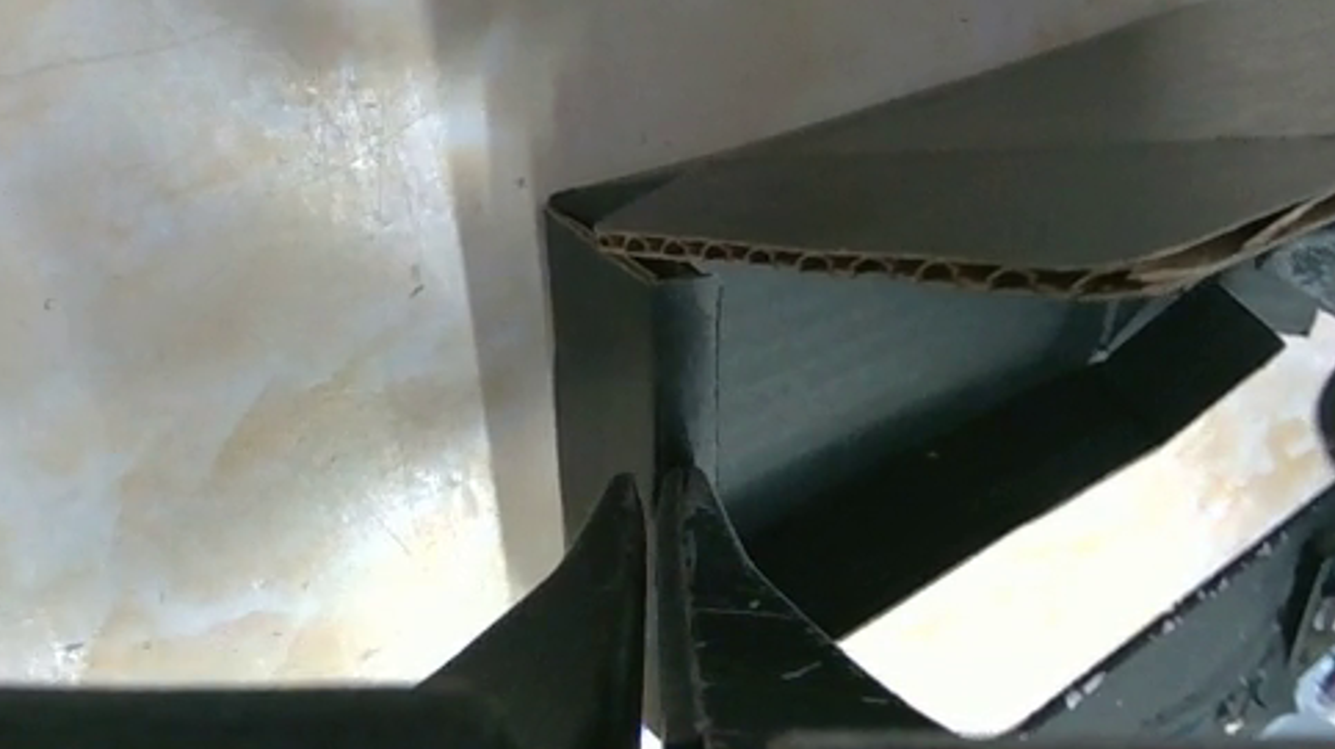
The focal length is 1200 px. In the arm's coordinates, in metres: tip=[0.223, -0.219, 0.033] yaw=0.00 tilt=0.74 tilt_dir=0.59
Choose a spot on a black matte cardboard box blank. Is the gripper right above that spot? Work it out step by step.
Black matte cardboard box blank: pixel (899, 316)
Going straight down, the gripper lands at: (572, 433)
Error right in the image ≈ 0.070 m
Error up in the image ≈ -0.006 m (measured in the arm's xy plane; from this camera angle, the point appears above the landing spot)
Image right, in the arm's axes = (cos(yaw), sin(yaw)) = (cos(0.00), sin(0.00)) = (1.000, 0.000)
Image up, in the arm's axes = (-sin(yaw), cos(yaw)) = (0.000, 1.000)
Move = error right × image right + error up × image up = 0.070 × (1.000, 0.000) + (-0.006) × (0.000, 1.000) = (0.070, -0.006) m
Goal = tip + move = (0.223, -0.219) + (0.070, -0.006) = (0.293, -0.225) m
Distance to move = √(0.070² + (-0.006)²) = 0.070 m
Lined up (within 0.02 m)? 0.070 ≥ 0.02, so no
